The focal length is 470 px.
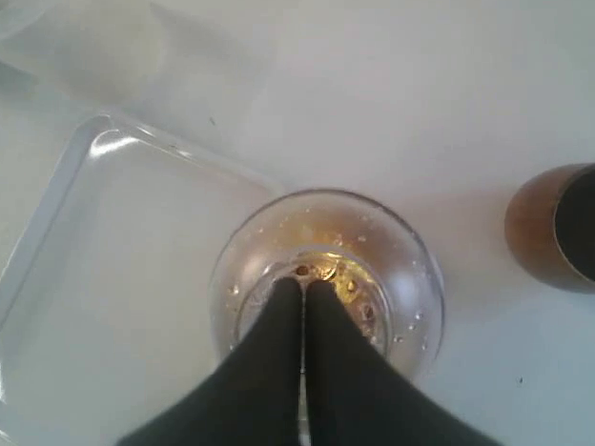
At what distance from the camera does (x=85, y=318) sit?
0.35 metres

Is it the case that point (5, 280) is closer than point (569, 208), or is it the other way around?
point (569, 208)

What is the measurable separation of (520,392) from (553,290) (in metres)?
0.07

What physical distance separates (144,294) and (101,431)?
98mm

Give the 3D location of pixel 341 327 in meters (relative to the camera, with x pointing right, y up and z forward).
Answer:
(0.009, -0.020, 0.093)

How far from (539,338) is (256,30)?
0.29m

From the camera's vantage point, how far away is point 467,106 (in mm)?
331

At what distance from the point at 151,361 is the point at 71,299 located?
76 millimetres

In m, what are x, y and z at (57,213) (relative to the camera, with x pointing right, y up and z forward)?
(-0.180, 0.007, 0.358)

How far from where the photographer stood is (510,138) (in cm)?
32.5

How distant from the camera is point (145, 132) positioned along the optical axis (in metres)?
0.36

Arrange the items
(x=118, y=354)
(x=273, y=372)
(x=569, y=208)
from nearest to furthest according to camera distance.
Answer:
(x=273, y=372) < (x=569, y=208) < (x=118, y=354)

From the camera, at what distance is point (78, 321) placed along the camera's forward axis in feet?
1.15

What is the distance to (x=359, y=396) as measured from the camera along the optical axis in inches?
2.77

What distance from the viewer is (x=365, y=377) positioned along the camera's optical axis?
76mm

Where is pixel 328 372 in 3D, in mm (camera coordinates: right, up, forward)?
(5, -24, 78)

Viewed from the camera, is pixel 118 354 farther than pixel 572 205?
Yes

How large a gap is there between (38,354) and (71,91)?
199mm

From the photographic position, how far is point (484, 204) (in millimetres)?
324

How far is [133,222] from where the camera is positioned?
35.2 cm

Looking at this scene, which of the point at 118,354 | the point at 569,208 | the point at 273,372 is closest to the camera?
the point at 273,372

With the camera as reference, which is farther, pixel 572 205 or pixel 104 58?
pixel 104 58
